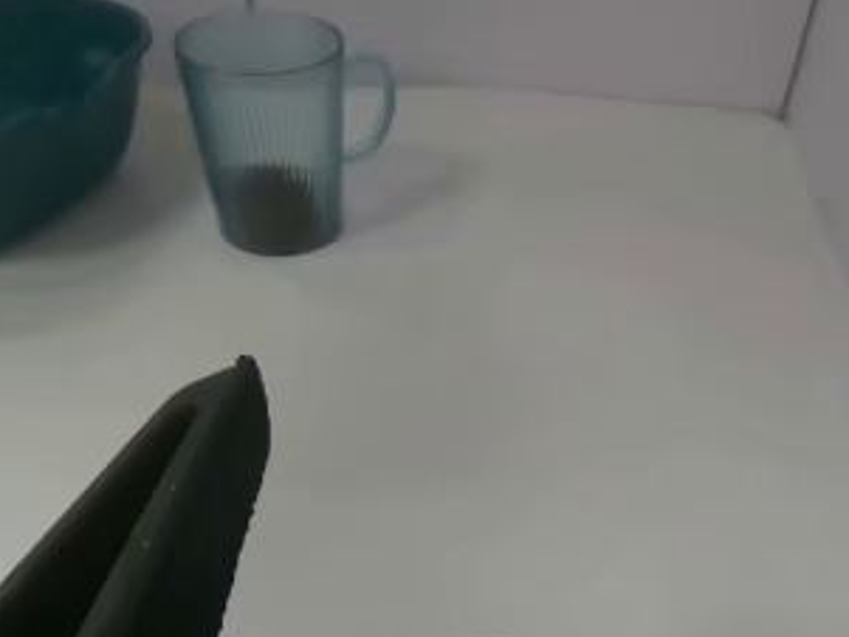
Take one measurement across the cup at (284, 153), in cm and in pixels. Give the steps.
Actual span ~ 12.8 cm
Endpoints: (284, 15), (284, 255)
Span in the image = 255 - 15 = 240 px
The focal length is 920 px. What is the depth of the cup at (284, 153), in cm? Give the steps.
Distance from the camera = focal length * actual span / span in the image = 920 * 12.8 / 240 = 49.1 cm
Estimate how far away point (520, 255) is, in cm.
53.6
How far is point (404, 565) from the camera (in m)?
0.372
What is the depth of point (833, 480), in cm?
42.5
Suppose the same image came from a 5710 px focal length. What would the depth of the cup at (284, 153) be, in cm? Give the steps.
Distance from the camera = focal length * actual span / span in the image = 5710 * 12.8 / 240 = 304.5 cm
